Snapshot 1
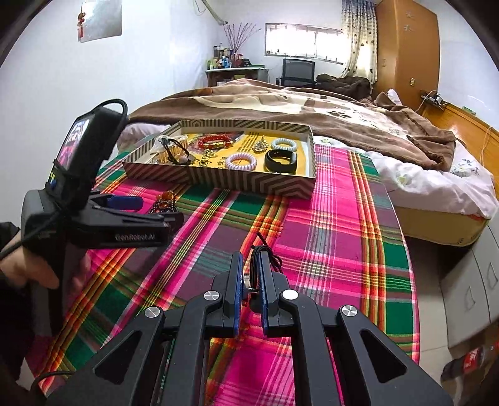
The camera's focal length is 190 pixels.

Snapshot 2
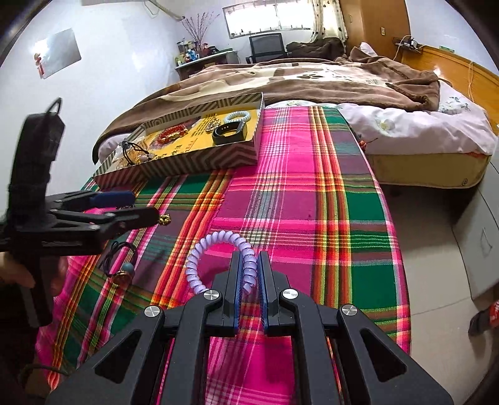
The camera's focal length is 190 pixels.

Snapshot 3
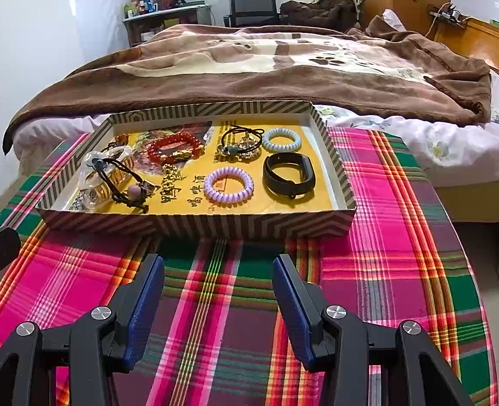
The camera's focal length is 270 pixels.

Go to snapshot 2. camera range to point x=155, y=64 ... 155.3 cm.
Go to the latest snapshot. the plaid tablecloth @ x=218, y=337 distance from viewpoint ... 17.4 cm.
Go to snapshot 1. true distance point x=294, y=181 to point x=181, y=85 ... 217.8 cm.
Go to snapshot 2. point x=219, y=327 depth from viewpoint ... 6.5 cm.
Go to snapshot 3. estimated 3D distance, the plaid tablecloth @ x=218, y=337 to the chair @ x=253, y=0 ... 269.7 cm.
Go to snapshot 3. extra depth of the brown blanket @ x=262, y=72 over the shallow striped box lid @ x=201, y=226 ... 52.0 cm.
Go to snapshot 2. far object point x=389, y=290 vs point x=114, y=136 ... Point x=114, y=136.
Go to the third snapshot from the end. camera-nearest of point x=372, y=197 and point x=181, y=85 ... Point x=372, y=197.
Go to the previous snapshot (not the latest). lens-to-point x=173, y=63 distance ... 184.7 cm.
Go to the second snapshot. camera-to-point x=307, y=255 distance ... 14.3 cm.
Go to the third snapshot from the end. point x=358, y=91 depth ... 169.5 cm.
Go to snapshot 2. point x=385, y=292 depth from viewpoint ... 10.4 cm.
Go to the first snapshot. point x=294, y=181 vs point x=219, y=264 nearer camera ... Point x=219, y=264.
